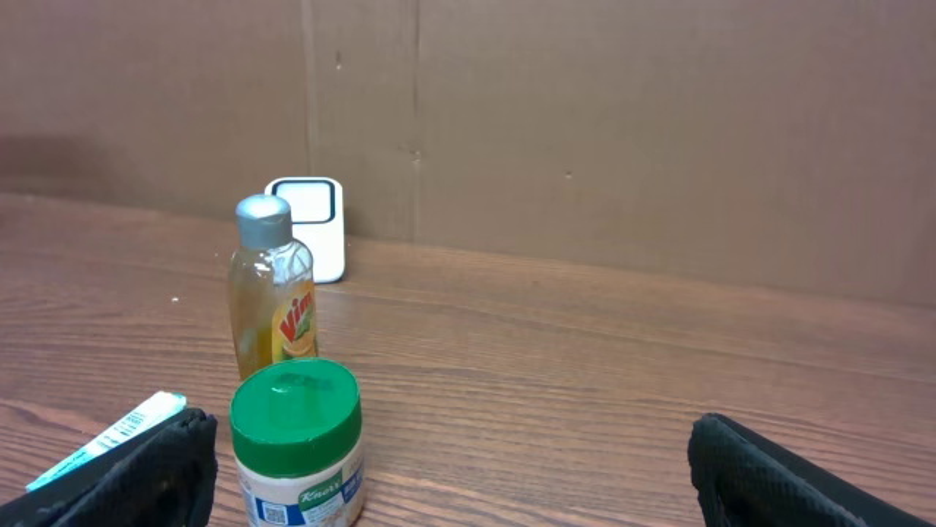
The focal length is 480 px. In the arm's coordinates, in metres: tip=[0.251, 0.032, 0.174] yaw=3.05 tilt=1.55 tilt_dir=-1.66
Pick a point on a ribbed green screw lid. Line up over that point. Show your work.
Ribbed green screw lid: at (297, 400)
Going straight down, the gripper lands: below the image
Error right in the image ≈ -0.080 m
Error up in the image ≈ 0.119 m
Image right, in the arm's axes = (cos(yaw), sin(yaw)) = (cos(3.05), sin(3.05)) = (-0.996, 0.091)
Image up, in the arm's axes = (-sin(yaw), cos(yaw)) = (-0.091, -0.996)
Move = error right · image right + error up · image up = -0.080 · (-0.996, 0.091) + 0.119 · (-0.091, -0.996) = (0.069, -0.126) m
Goal = tip + move = (0.251, 0.032) + (0.069, -0.126) = (0.320, -0.094) m
Length of the move = √(0.069² + (-0.126)²) = 0.144 m
Lined up already (within 0.02 m)? 0.144 ≥ 0.02, so no
